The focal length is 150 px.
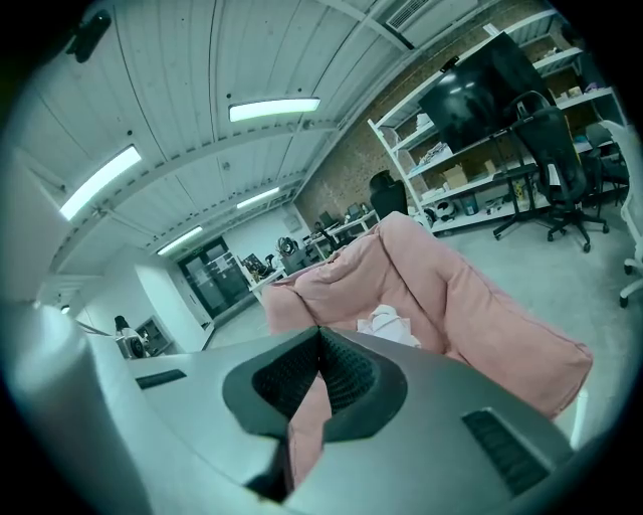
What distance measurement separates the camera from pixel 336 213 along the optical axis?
435.0 cm

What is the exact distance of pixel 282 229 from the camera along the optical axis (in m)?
5.408

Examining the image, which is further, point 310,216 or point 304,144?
point 310,216

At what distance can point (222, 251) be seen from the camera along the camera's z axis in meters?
4.839

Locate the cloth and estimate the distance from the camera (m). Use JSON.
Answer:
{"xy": [387, 325], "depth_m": 0.390}

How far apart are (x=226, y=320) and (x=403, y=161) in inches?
246.75

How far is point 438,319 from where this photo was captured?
1.281ft

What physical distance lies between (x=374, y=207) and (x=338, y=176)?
2.681 metres

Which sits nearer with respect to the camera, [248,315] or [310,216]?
[248,315]

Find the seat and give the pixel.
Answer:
(472, 303)

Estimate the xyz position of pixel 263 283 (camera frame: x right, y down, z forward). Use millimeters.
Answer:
(-811, 379, 2070)

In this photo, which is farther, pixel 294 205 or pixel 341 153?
pixel 294 205

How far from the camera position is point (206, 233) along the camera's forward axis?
169.25 inches

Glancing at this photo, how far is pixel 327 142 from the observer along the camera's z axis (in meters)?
3.139

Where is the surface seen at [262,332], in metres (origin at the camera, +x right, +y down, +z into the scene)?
(-1.178, 1.539, 2.792)

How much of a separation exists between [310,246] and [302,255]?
232.5cm

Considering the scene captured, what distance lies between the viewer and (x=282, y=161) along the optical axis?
331.3 centimetres

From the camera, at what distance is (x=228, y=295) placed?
4.814 metres

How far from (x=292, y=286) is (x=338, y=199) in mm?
3818
